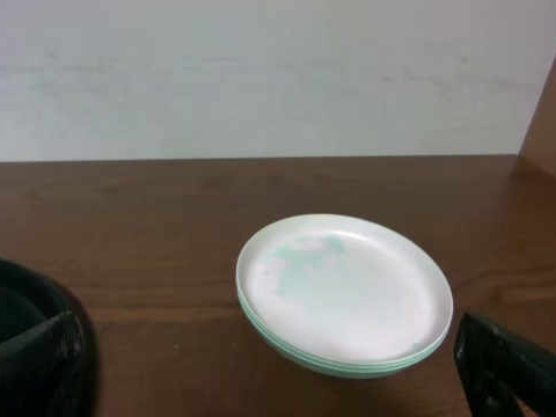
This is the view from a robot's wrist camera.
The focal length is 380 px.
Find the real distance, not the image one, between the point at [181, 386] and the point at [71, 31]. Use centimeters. 49.0 cm
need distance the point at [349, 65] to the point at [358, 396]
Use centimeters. 48.0 cm
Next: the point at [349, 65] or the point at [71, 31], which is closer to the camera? the point at [71, 31]
